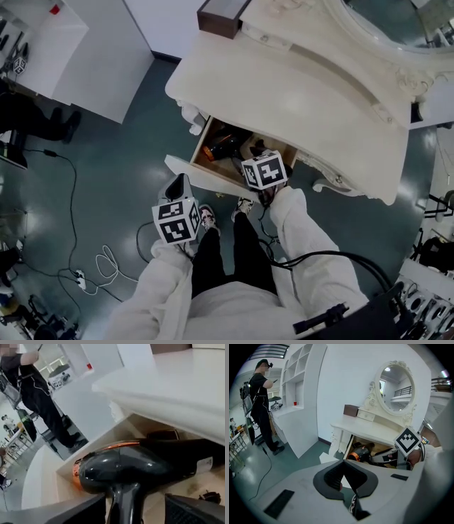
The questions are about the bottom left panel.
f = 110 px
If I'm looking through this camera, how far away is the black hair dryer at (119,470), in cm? 11.0cm.
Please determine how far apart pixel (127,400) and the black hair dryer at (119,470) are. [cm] 8.3cm.
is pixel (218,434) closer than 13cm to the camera Yes.
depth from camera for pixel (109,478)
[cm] 11.1cm.
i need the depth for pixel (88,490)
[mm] 124mm.
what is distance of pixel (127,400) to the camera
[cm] 13.3cm.
